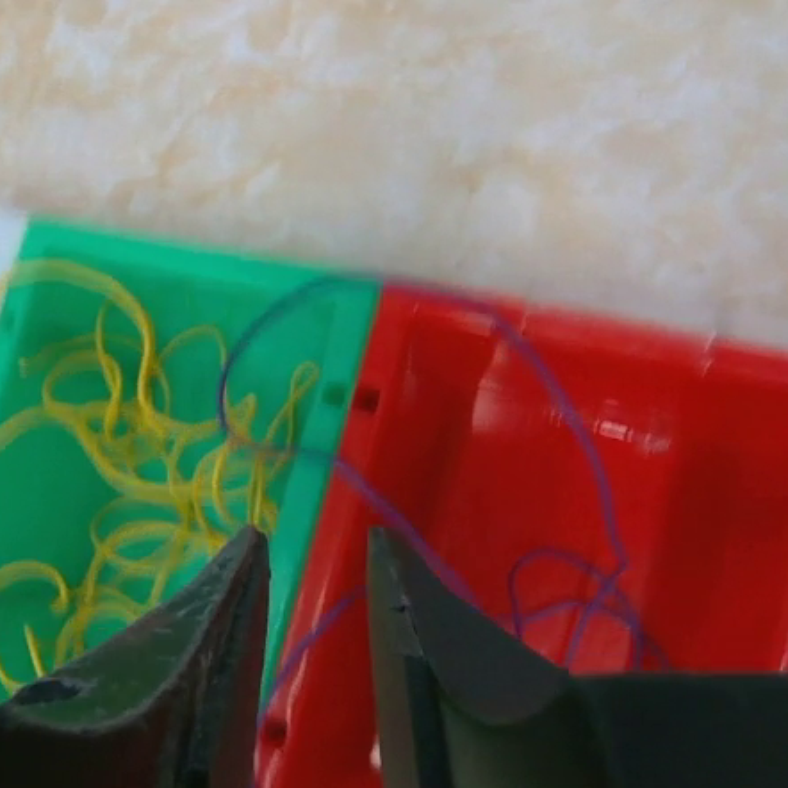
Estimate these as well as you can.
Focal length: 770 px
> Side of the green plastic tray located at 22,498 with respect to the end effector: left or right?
left
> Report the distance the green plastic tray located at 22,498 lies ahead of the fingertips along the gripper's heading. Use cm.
approximately 6.7 centimetres
